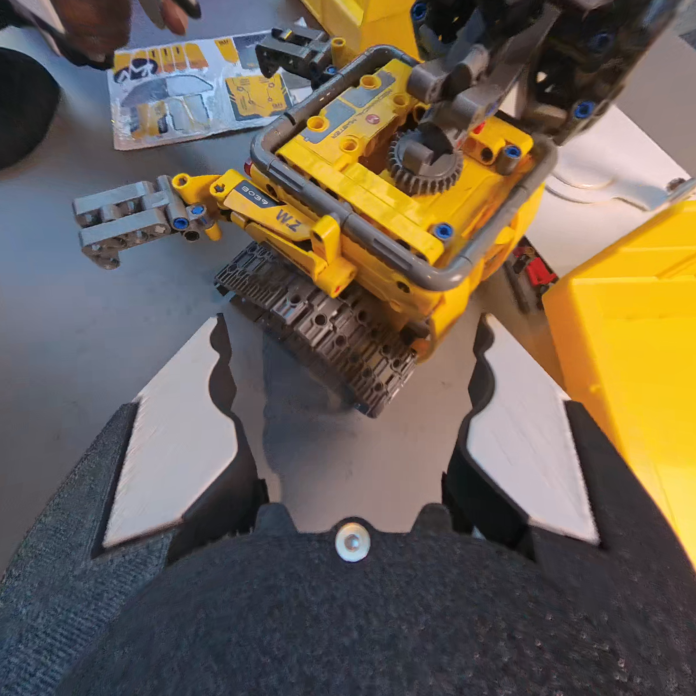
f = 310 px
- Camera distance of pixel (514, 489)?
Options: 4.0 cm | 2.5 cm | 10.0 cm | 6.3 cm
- 6.3 cm
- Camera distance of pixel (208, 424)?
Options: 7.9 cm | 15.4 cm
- 7.9 cm
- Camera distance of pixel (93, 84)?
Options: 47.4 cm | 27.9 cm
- 27.9 cm
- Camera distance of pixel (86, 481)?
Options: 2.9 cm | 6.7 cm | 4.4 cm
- 6.7 cm
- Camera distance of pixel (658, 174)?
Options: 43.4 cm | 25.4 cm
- 25.4 cm
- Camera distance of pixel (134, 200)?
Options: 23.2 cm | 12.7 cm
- 12.7 cm
